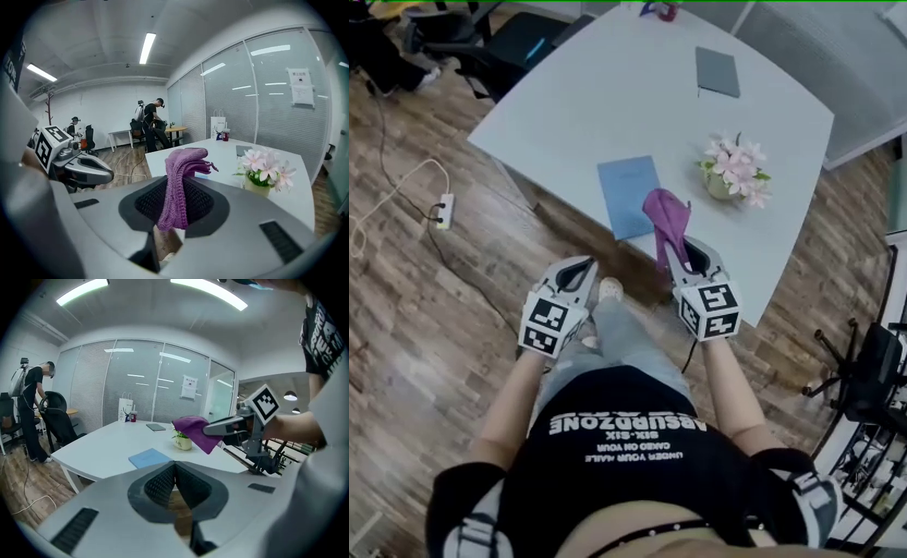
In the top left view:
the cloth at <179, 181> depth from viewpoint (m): 0.10
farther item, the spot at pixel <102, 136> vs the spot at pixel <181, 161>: spot at pixel <102, 136>
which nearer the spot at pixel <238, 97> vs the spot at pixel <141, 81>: spot at pixel <238, 97>
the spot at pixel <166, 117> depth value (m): 4.05
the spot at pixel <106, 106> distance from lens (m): 2.78
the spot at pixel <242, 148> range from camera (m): 0.61
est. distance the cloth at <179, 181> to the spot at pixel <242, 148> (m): 0.79
